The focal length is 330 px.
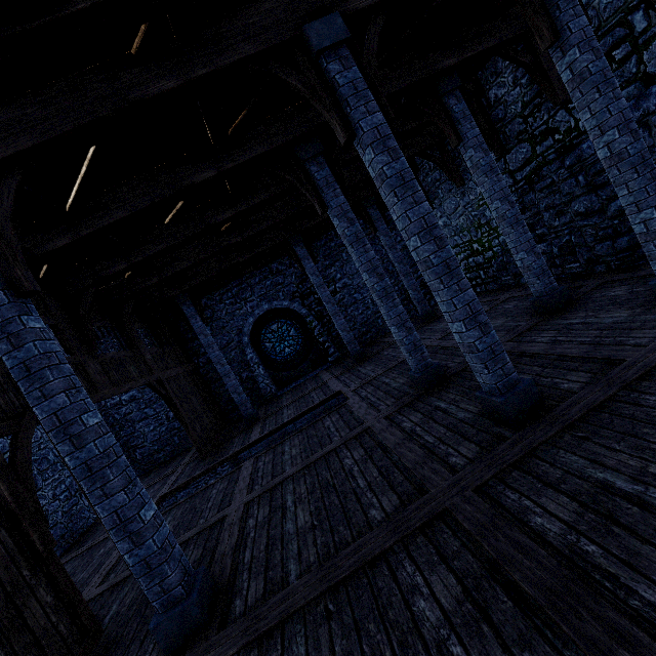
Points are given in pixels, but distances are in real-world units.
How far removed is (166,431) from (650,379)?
50.8 feet

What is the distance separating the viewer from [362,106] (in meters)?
3.97

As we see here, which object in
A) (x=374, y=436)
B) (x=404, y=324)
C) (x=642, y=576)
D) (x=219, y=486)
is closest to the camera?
(x=642, y=576)

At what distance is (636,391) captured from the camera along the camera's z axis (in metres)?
3.60

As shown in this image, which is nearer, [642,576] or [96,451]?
[642,576]

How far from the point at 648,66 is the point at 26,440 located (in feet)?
38.6

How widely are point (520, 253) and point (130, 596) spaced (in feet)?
30.9

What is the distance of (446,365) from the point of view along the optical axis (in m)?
7.41

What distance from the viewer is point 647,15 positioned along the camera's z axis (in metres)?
5.50

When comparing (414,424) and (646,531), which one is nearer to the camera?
(646,531)

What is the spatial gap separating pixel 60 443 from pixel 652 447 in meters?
5.65

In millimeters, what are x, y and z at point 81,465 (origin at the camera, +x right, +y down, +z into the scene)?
(-2610, 1460, 3473)

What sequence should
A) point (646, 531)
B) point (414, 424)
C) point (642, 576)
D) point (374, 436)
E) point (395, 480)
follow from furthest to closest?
point (374, 436) > point (414, 424) > point (395, 480) > point (646, 531) > point (642, 576)

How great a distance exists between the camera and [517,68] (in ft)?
25.5

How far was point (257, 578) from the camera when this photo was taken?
3.91 metres

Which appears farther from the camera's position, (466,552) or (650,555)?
(466,552)

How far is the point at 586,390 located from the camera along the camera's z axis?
3979 mm

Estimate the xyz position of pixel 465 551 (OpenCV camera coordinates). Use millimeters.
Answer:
(1190, 1932, 2830)

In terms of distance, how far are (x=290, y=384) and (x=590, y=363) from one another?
12771mm

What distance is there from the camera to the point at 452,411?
527 centimetres

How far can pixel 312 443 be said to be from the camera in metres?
7.18

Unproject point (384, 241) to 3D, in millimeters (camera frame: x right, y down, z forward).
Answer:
(2249, -3425, 12969)

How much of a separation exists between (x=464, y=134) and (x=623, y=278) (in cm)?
440
